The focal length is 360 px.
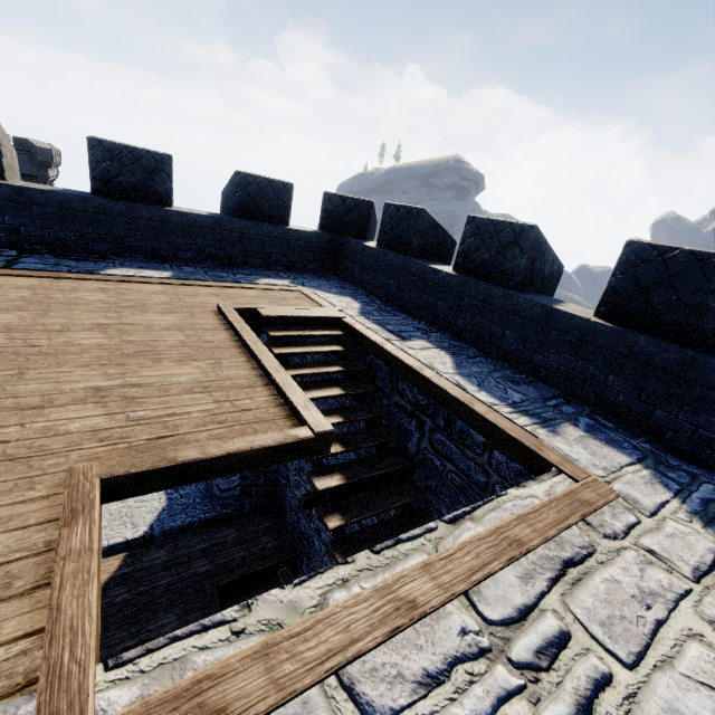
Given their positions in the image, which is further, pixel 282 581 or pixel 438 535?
pixel 282 581

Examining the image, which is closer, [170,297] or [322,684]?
[322,684]

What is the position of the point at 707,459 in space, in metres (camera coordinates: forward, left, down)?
(3.60, -3.52, 1.03)

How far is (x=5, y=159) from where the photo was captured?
234 inches

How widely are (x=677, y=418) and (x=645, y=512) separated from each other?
5.40 ft

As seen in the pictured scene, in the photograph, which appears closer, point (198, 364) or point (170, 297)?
point (198, 364)

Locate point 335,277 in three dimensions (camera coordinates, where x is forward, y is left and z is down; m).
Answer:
(9.35, 0.57, -2.09)

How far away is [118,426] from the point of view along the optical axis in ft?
8.30

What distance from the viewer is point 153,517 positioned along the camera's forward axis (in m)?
8.68

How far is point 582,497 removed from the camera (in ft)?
8.90

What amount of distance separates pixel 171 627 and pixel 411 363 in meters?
6.78

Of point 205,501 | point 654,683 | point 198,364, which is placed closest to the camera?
point 654,683

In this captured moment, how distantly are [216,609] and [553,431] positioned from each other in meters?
7.17

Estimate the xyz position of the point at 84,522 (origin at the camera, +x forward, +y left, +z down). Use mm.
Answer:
(1749, 1336, 806)

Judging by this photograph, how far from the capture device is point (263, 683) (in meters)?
1.32

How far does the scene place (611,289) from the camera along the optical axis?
4.45 metres

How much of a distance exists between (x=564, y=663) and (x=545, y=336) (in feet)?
13.2

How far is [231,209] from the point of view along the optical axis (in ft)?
26.5

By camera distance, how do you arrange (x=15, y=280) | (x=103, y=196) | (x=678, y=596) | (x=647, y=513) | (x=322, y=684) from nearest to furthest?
(x=322, y=684), (x=678, y=596), (x=647, y=513), (x=15, y=280), (x=103, y=196)

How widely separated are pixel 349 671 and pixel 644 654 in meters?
1.46

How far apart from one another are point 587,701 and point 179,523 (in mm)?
9283

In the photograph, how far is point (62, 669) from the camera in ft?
4.06

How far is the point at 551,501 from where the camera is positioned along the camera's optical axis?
103 inches
